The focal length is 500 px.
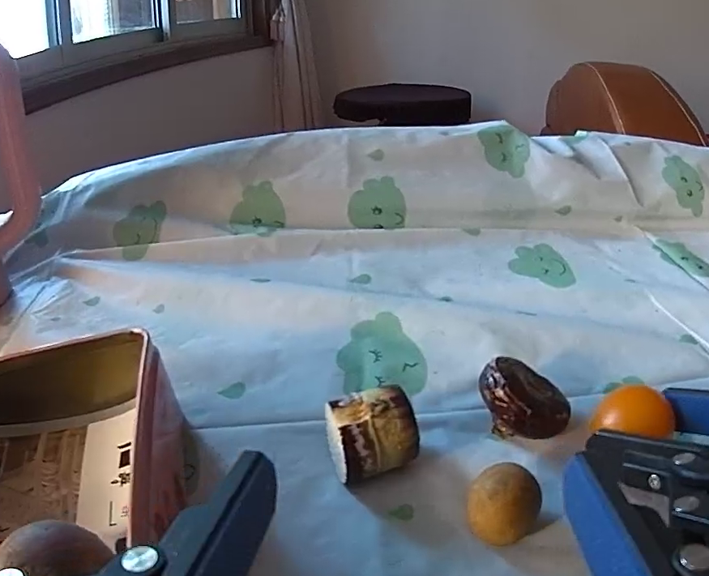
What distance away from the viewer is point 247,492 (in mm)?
100

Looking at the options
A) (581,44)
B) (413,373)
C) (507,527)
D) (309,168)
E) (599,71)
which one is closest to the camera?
(507,527)

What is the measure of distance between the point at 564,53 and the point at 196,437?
246.7 cm

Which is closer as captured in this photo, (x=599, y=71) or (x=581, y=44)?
(x=599, y=71)

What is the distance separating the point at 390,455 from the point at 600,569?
100 mm

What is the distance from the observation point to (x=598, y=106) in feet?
4.191

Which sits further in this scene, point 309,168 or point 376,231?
point 309,168

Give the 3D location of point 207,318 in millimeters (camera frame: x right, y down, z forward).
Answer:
(-87, 17, 284)

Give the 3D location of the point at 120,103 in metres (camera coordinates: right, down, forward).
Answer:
(-0.732, -0.574, 1.336)

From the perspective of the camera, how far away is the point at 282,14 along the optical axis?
2038 mm

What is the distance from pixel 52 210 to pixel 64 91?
3.361ft

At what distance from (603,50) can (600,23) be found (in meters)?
0.139

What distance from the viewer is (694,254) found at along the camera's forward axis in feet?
1.070

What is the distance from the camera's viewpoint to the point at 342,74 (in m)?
2.419

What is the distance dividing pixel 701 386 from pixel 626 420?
89 mm

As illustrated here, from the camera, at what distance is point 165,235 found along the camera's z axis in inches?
14.15

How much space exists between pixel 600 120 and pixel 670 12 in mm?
1285

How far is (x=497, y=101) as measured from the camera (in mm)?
2289

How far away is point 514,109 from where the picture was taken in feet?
7.485

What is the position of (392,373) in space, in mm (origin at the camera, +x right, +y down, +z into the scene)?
(18, 41, 233)

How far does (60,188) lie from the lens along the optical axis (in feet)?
1.299

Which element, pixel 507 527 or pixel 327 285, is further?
pixel 327 285

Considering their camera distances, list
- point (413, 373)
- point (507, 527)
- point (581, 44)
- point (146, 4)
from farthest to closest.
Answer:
point (581, 44) → point (146, 4) → point (413, 373) → point (507, 527)
